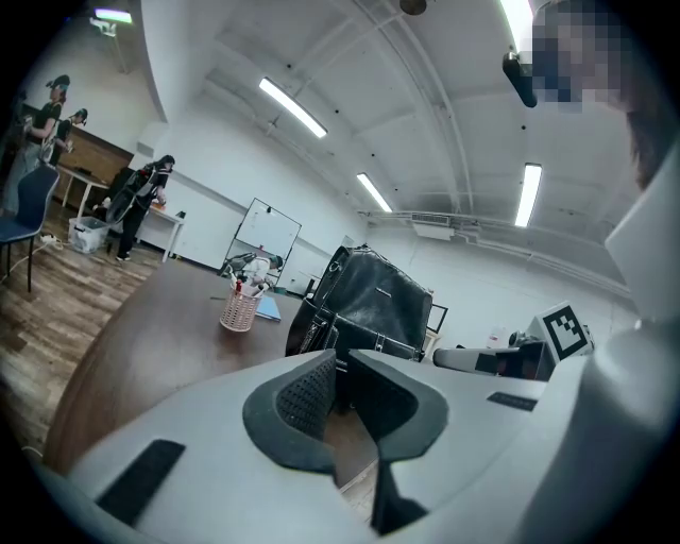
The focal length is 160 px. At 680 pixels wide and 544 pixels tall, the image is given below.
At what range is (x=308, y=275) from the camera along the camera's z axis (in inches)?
136.47

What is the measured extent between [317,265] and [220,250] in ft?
7.683

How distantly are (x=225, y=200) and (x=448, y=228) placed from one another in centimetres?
452.0

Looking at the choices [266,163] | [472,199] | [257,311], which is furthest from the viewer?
[266,163]

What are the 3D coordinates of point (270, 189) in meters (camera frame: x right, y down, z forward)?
(-1.471, -1.709, 3.005)

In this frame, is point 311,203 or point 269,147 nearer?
point 269,147

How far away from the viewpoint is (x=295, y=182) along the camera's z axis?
3.315m

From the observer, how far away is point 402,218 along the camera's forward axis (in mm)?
3802

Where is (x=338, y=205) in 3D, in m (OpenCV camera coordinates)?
(-0.058, -1.794, 4.214)

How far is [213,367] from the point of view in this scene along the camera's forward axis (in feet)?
0.678

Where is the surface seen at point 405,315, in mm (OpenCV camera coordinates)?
(135, 92, 314)

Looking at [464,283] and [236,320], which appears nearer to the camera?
[236,320]

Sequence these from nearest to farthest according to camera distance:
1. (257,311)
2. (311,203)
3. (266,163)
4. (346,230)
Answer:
(257,311) < (266,163) < (311,203) < (346,230)

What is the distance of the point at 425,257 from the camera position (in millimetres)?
3788

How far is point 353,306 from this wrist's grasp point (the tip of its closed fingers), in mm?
180

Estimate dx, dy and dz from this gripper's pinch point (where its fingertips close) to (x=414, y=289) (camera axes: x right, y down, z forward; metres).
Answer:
(0.154, -0.013, 0.221)

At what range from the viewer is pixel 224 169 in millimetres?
2334

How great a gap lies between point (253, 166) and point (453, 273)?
488.9 cm

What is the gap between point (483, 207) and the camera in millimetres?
2525

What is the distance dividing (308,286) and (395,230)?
118.95 inches

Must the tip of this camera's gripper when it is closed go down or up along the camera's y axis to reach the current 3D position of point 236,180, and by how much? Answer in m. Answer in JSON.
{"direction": "up", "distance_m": 1.811}

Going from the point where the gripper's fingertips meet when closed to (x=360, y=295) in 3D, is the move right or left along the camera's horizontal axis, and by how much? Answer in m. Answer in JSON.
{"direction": "right", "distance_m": 0.030}

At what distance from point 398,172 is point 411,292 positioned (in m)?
3.493

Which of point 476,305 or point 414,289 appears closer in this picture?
point 414,289

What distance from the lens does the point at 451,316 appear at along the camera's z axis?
119.68 inches

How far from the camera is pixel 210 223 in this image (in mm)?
2538

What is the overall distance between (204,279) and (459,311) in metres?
4.033
